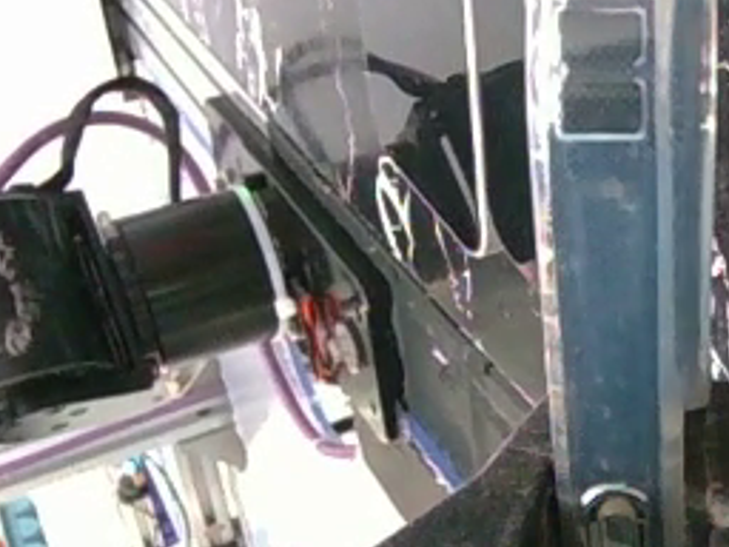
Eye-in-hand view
### Which is more close to camera, the point at (317, 417) or the point at (351, 66)?
The point at (351, 66).

### Distance of the point at (75, 465) from the lens?
~84.4 cm.

### Let me know how far beyond the point at (414, 374) the point at (300, 391) sits along the viewing direction.
~17.6 cm.

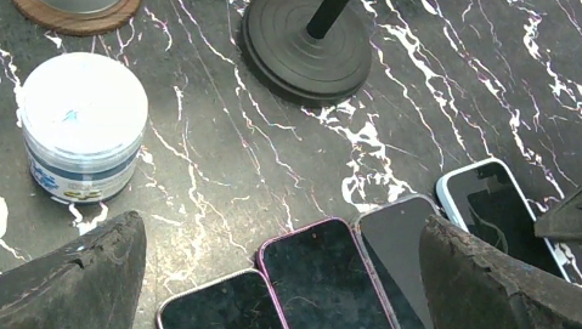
### Which is more close to camera, the point at (575, 295) or the point at (518, 90)?
The point at (575, 295).

### Distance of the point at (506, 79) from the lens?
~50.7 cm.

